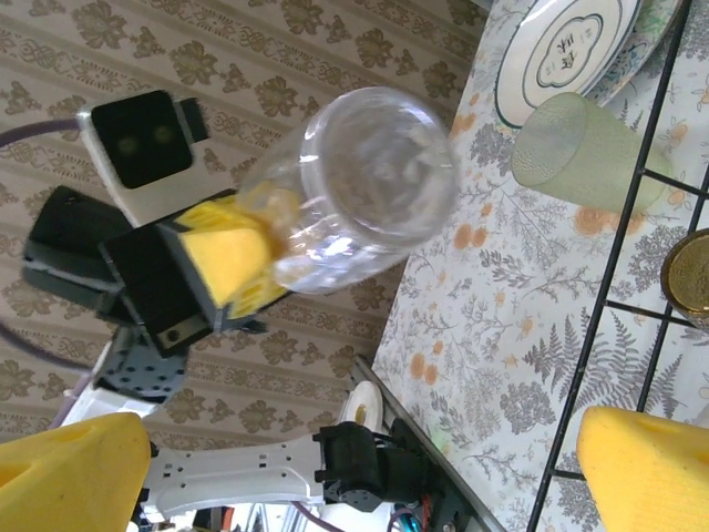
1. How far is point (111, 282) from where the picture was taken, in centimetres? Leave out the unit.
27.8
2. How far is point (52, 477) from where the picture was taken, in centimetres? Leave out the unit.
6.7
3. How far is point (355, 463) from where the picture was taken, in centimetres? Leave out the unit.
48.7
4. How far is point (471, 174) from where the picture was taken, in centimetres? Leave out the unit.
64.8
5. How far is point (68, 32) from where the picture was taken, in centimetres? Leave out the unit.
62.0
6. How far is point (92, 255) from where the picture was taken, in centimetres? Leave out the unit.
26.8
